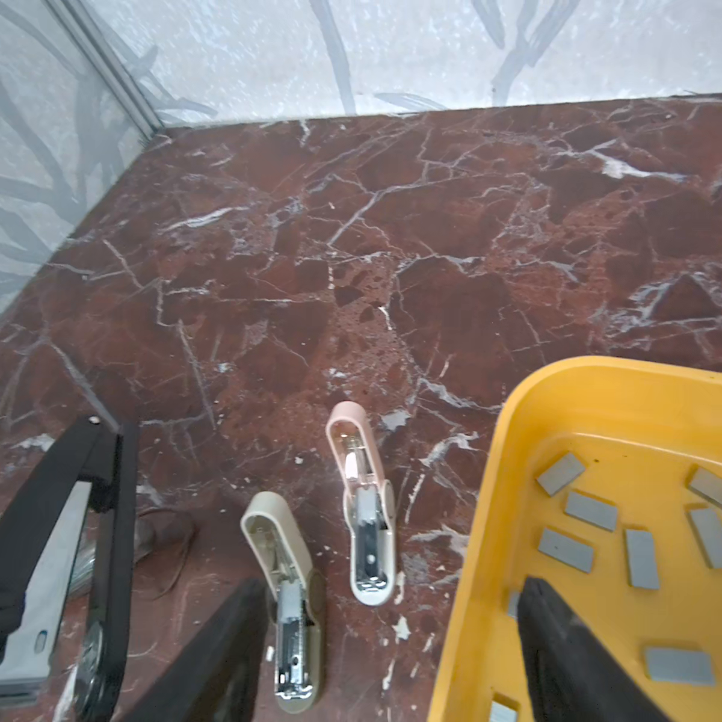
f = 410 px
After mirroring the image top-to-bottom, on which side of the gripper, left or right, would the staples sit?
right
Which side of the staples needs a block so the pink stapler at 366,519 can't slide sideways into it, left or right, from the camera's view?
left
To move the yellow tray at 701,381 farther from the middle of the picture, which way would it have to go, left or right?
right
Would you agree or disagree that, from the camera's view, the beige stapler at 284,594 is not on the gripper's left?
disagree
